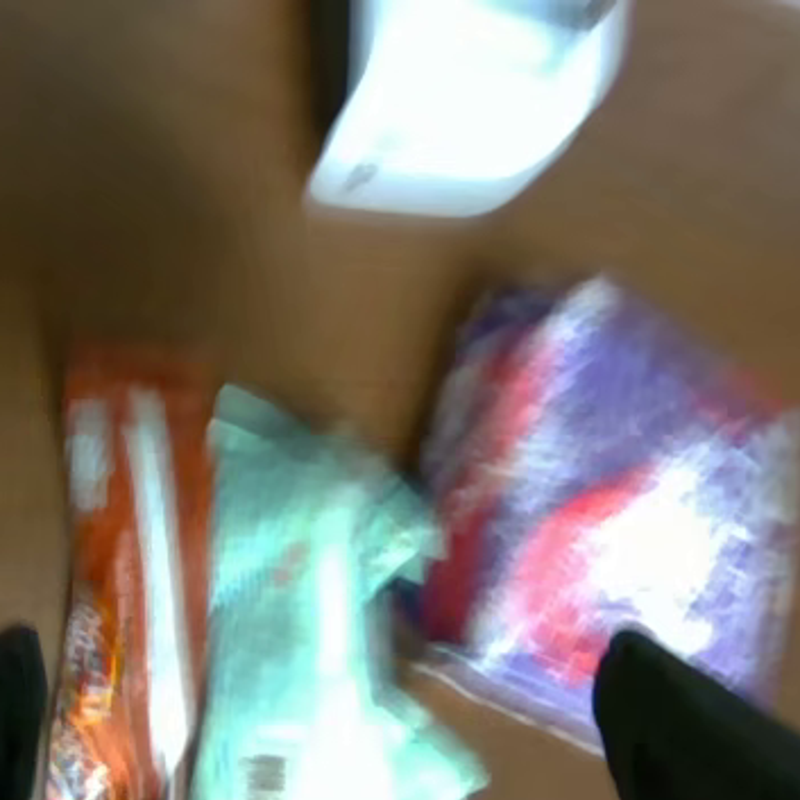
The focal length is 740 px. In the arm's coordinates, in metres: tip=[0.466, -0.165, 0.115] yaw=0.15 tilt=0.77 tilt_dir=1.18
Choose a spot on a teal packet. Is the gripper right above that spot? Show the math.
Teal packet: pixel (322, 744)
Where the gripper would land: (130, 607)
Gap right in the image: about 0.050 m
Gap up in the image: about -0.035 m
Image right, in the arm's axes = (cos(yaw), sin(yaw)) = (cos(0.15), sin(0.15)) = (0.989, 0.149)
Image up, in the arm's axes = (-sin(yaw), cos(yaw)) = (-0.149, 0.989)
Move = gap right * image right + gap up * image up = 0.050 * (0.989, 0.149) + (-0.035) * (-0.149, 0.989) = (0.055, -0.027) m
New position = tip + move = (0.466, -0.165) + (0.055, -0.027) = (0.521, -0.192) m
Distance to move = sqrt(0.055^2 + (-0.027)^2) = 0.061 m
Lined up (within 0.02 m)? 0.061 >= 0.02, so no
